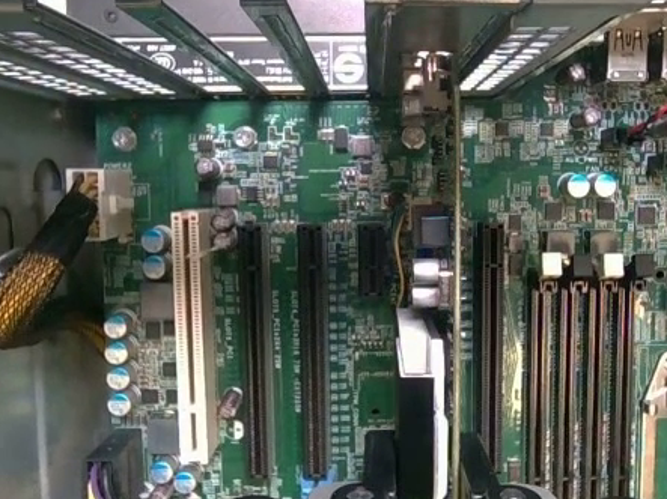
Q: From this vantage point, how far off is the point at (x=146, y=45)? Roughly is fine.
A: Looking through the camera, the point at (x=146, y=45) is about 13 cm away.
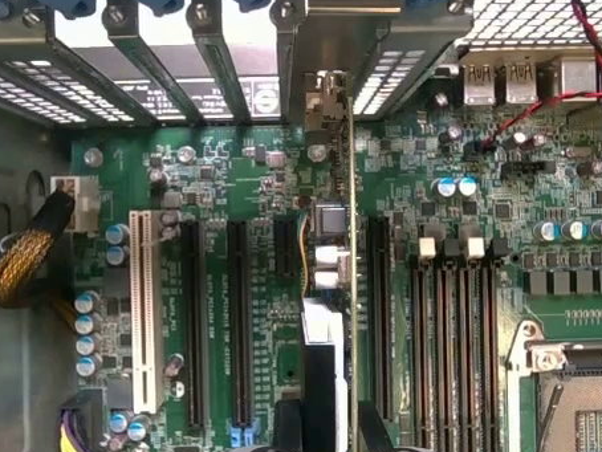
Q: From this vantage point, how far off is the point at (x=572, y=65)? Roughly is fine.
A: Looking through the camera, the point at (x=572, y=65) is about 21 cm away.
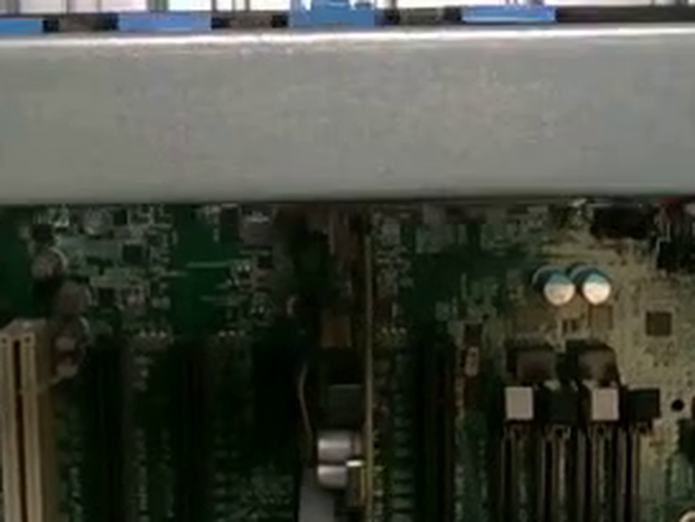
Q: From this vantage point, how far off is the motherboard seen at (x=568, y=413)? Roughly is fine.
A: Looking through the camera, the motherboard seen at (x=568, y=413) is about 25 cm away.
